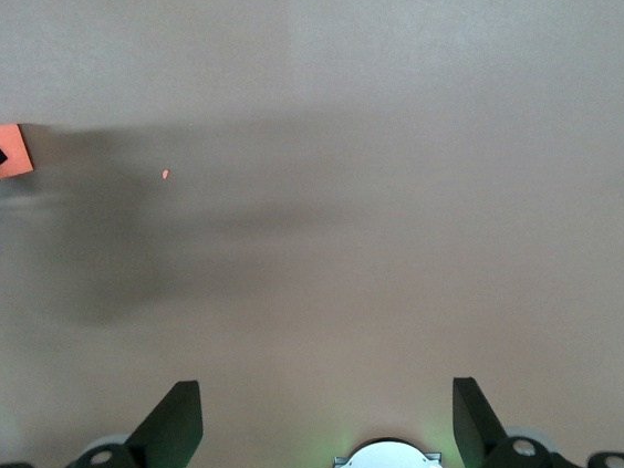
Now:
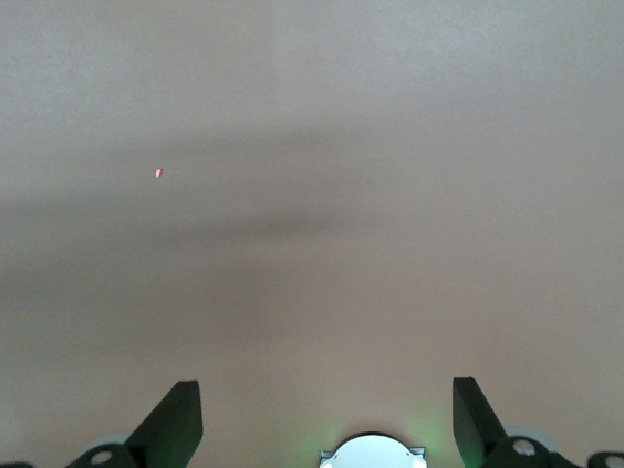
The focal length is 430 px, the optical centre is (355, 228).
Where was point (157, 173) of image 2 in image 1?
[164, 173]
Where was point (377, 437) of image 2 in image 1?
[392, 443]
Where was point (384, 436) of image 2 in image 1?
[399, 442]
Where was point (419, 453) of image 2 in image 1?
[435, 458]
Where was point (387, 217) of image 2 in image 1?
[407, 219]
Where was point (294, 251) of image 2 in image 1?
[309, 255]
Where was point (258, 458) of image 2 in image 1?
[269, 464]
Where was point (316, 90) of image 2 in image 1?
[334, 85]
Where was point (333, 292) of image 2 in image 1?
[349, 296]
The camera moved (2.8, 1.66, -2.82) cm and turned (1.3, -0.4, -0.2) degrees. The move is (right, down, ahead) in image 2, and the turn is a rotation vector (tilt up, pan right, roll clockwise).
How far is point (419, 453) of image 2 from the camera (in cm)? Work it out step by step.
Match in image 1: (435, 458)
Lens distortion: small
Without the rotation = (435, 458) rotated by (-1.3, 0.4, 0.2) degrees = (438, 471)
Shift in x = 438 − 419 = 19 px
Pixels from centre = 438 − 355 = 83 px
Depth = (focal length × move right − pixels from centre × move ahead) / shift = (430 × 2.8 − 83 × (-2.82)) / 19 = (1204 − (-234.06)) / 19 = 1438.06 / 19 = 75.7 cm
